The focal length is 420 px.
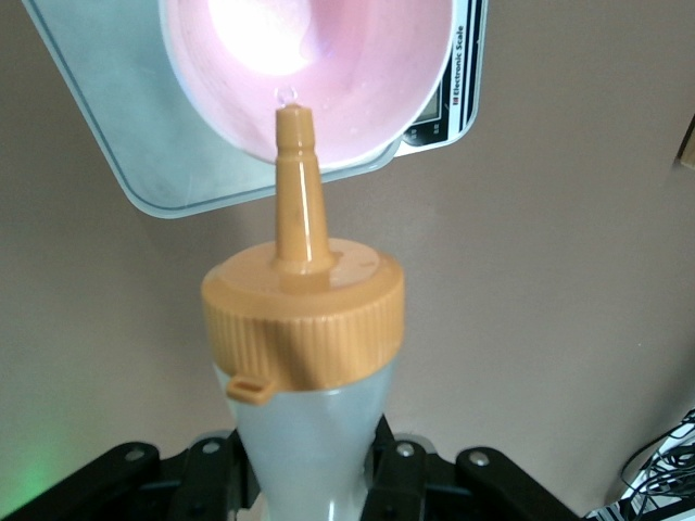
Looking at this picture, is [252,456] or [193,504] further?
[252,456]

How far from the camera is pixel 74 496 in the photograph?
0.096 m

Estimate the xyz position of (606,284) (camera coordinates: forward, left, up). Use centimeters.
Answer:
(43.4, -26.7, -2.4)

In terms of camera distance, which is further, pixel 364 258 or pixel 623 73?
pixel 623 73

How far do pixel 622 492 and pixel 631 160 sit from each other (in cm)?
101.7

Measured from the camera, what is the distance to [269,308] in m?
0.092

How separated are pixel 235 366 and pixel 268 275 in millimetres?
23

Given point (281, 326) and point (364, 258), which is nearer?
point (281, 326)

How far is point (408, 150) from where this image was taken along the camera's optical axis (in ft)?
0.828

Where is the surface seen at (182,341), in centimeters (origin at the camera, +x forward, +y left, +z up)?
(32.5, 13.0, -6.1)

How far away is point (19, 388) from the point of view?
12.16 inches

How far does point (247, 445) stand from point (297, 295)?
51mm

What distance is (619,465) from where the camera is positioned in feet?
2.798

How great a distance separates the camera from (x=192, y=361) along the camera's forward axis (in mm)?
341

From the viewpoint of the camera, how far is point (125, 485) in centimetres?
10.0

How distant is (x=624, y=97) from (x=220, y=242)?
0.300 metres

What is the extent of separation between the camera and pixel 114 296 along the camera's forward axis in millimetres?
283
